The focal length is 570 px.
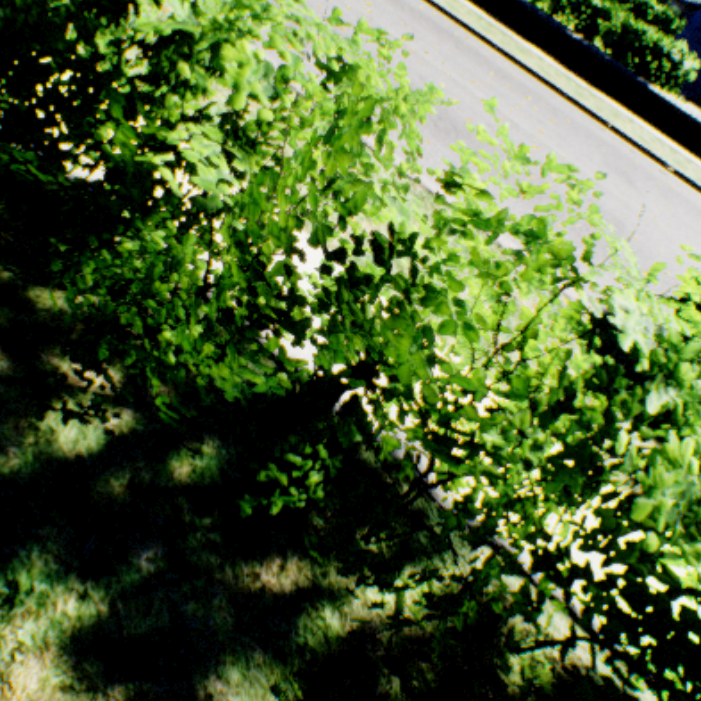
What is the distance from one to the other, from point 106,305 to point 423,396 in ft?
4.37

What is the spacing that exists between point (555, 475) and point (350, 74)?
1.63 metres

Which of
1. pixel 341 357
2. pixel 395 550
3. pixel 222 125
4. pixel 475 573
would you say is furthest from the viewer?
pixel 395 550

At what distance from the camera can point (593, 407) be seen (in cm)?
245

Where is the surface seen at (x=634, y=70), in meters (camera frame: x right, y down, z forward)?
(7.65, -7.61, 14.92)

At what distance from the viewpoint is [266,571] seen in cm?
255

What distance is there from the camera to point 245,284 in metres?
1.79

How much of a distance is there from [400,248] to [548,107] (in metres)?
11.0

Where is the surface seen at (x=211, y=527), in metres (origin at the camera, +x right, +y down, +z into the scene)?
(-0.60, 0.74, 2.54)

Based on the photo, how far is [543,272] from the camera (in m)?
2.28

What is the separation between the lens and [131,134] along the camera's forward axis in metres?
1.68

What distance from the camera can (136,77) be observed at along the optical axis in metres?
1.95

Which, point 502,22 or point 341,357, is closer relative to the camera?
point 341,357

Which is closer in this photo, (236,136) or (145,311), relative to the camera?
(236,136)

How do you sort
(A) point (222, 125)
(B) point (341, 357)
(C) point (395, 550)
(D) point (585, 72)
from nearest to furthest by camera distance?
(B) point (341, 357) → (A) point (222, 125) → (C) point (395, 550) → (D) point (585, 72)

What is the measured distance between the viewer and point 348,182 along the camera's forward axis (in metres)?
2.49

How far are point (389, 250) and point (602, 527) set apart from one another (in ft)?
2.87

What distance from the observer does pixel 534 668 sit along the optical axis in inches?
115

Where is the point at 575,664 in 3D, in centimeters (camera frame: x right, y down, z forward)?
(104, 144, 295)

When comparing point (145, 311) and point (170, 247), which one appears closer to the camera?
point (170, 247)

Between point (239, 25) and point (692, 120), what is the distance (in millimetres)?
16630

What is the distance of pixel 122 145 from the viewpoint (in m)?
1.75

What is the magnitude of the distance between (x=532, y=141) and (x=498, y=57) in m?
4.59
